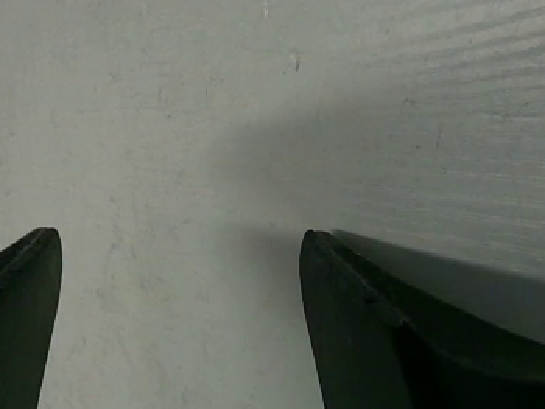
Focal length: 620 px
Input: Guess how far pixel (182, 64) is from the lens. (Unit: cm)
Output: 18.0 centimetres
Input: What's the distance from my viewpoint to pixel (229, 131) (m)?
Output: 0.171 metres
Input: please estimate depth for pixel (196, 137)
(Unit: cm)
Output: 18.1 centimetres
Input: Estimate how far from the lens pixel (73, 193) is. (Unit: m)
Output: 0.235 metres
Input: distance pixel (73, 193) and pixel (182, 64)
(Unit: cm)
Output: 8.4 centimetres
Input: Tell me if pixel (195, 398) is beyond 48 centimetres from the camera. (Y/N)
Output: N
